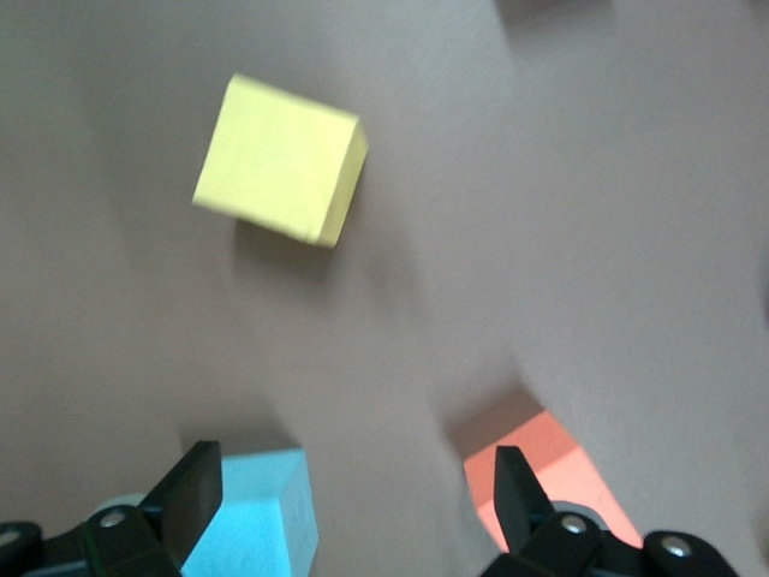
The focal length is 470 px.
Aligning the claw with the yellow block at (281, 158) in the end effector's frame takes 4.0 cm to the left and 12.0 cm up.
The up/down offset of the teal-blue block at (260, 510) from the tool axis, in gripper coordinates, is 4.6 cm down.
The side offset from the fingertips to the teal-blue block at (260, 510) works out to 5.1 cm to the left.
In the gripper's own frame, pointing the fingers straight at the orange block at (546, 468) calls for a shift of 8.5 cm to the right and 2.5 cm down.
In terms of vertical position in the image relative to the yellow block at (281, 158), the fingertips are further down.
